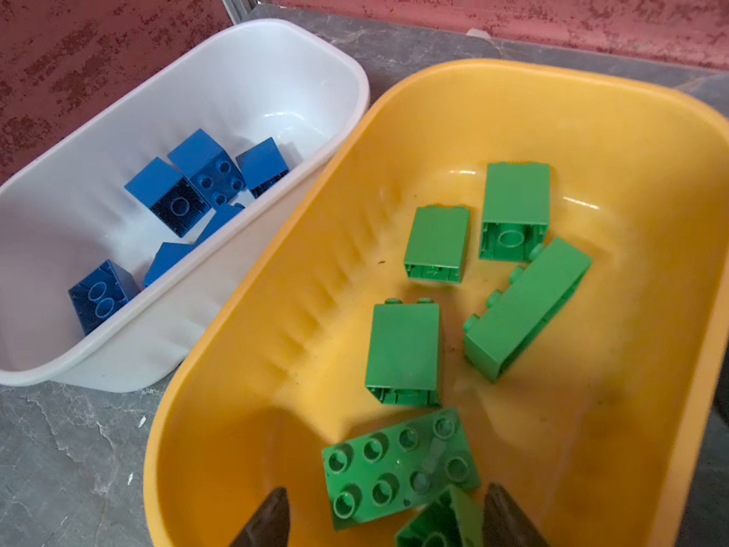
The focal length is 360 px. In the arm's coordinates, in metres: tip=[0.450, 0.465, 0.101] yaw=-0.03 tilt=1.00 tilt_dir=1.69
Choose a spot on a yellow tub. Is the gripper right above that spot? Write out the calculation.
Yellow tub: at (648, 164)
Going straight down, the gripper lands at: (409, 513)
Gap right in the image: about 0.123 m
Gap up in the image: about 0.133 m
Image right, in the arm's axes = (cos(yaw), sin(yaw)) = (cos(-0.03), sin(-0.03)) = (1.000, -0.030)
Image up, in the arm's axes = (-sin(yaw), cos(yaw)) = (0.030, 1.000)
Move = gap right * image right + gap up * image up = 0.123 * (1.000, -0.030) + 0.133 * (0.030, 1.000) = (0.127, 0.129) m
Goal = tip + move = (0.450, 0.465) + (0.127, 0.129) = (0.577, 0.594) m
Length of the move = sqrt(0.127^2 + 0.129^2) = 0.181 m
Lined up (within 0.02 m)? 0.181 >= 0.02, so no
